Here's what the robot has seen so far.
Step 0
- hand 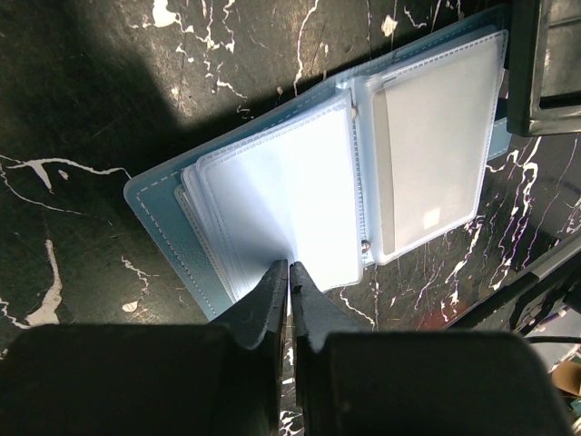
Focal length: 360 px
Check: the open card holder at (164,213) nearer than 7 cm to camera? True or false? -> False.
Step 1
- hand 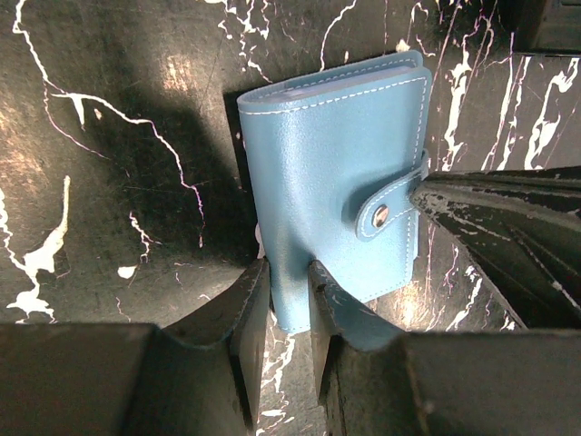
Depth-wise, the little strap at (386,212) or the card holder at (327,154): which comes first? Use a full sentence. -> Between the little strap at (386,212) and the card holder at (327,154), the one closer to the camera is the card holder.
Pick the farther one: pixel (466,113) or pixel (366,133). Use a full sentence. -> Looking at pixel (466,113) and pixel (366,133), the one further back is pixel (466,113).
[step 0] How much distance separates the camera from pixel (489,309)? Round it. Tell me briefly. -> The camera's distance to pixel (489,309) comes out to 34 cm.
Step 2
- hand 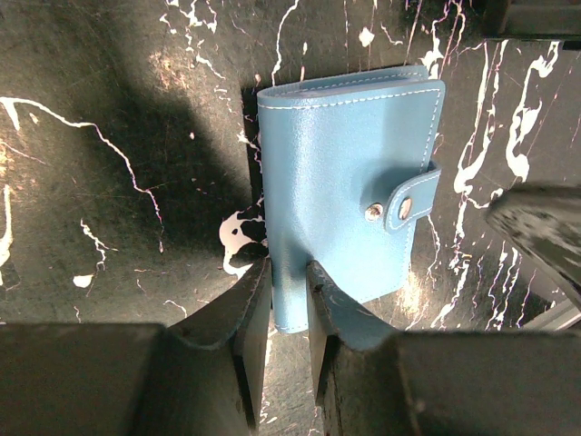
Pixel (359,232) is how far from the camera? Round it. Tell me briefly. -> The camera's distance to pixel (359,232) comes out to 15 cm.
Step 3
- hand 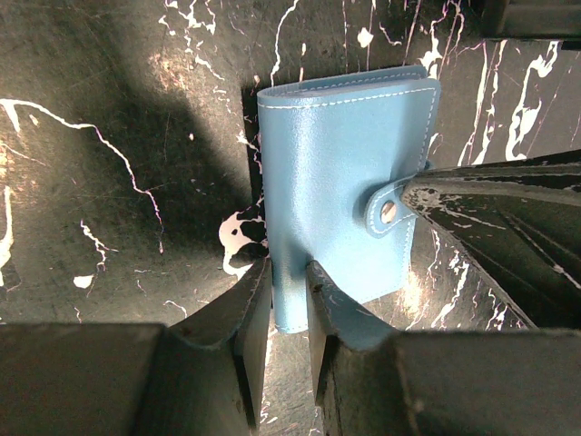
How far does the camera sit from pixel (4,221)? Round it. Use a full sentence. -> From where the picture was taken, pixel (4,221) is about 11 cm away.
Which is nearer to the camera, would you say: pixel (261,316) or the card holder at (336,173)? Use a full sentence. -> In this photo, of pixel (261,316) and the card holder at (336,173), the one closer to the camera is pixel (261,316).
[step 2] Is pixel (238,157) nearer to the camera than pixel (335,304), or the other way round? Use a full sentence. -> Comparing pixel (335,304) with pixel (238,157), the nearer to the camera is pixel (335,304).
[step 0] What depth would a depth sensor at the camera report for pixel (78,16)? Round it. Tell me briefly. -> Along the camera's viewing axis, pixel (78,16) is 8 cm out.
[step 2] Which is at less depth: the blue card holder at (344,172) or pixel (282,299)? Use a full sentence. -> Looking at the blue card holder at (344,172) and pixel (282,299), the camera sits closer to the blue card holder at (344,172).
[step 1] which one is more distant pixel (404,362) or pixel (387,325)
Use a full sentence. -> Between pixel (404,362) and pixel (387,325), the one lying at greater depth is pixel (387,325).
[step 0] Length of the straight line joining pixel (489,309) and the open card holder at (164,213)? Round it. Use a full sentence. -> The straight-line distance between pixel (489,309) and the open card holder at (164,213) is 34 cm.
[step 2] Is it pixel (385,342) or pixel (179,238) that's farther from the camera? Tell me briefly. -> For pixel (385,342) versus pixel (179,238), the deeper object is pixel (179,238).
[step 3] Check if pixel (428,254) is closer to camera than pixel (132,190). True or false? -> False.
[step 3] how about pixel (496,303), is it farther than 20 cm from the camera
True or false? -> True.
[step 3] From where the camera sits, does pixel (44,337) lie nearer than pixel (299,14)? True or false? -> True.
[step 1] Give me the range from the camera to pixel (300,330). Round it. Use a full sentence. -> The estimated depth of pixel (300,330) from the camera is 16 cm.
